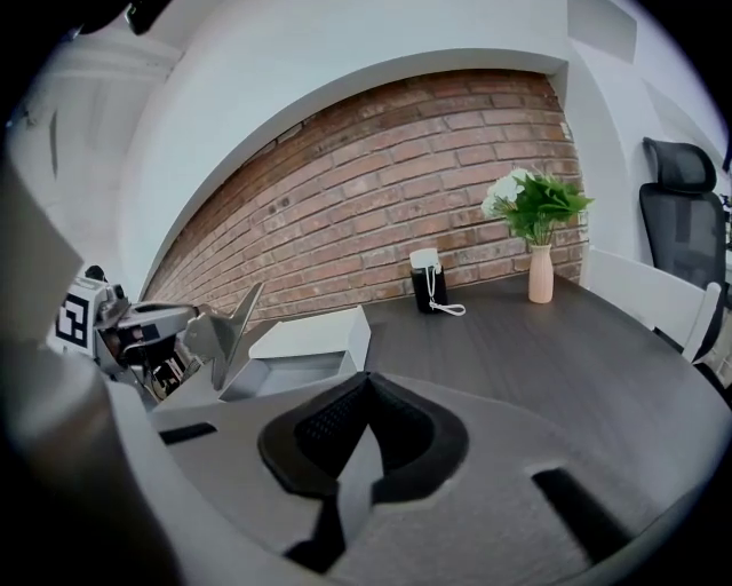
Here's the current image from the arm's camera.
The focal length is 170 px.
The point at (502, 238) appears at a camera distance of 44 cm.
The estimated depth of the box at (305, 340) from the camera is 33 cm.
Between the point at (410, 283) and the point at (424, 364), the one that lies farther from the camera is the point at (410, 283).
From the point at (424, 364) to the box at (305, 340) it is 23 cm.
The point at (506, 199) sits 25 cm from the camera.
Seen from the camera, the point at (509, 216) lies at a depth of 28 cm.
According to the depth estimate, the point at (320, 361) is 30 cm from the camera.
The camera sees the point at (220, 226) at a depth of 67 cm.
